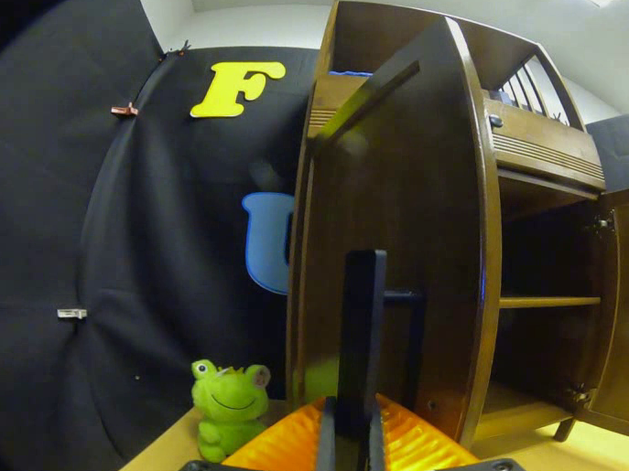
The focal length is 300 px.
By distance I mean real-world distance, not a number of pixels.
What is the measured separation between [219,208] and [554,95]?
210.7 centimetres

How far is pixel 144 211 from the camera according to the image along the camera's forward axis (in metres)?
0.723

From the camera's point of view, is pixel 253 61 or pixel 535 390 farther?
pixel 253 61

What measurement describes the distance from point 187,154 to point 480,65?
0.918 meters

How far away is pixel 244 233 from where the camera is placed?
760 millimetres

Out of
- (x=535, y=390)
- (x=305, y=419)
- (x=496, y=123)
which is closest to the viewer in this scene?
(x=305, y=419)

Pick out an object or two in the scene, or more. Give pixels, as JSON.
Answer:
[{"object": "green frog toy", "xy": [230, 404]}, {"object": "yellow floor", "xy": [148, 468]}]

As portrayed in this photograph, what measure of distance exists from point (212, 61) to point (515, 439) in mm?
1501

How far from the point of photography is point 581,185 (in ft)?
0.989

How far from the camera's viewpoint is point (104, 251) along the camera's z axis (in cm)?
67.6

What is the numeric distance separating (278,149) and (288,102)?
0.206m

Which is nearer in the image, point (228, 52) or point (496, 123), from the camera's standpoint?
point (496, 123)

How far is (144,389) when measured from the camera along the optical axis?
24.38 inches

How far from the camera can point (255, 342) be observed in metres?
0.712

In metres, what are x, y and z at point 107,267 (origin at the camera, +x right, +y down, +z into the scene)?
(-0.584, 0.084, 0.669)

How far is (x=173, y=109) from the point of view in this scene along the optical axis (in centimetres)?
79.8

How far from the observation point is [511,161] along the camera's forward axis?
305 millimetres

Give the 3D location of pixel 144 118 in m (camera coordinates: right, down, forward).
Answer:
(-0.565, -0.443, 0.773)
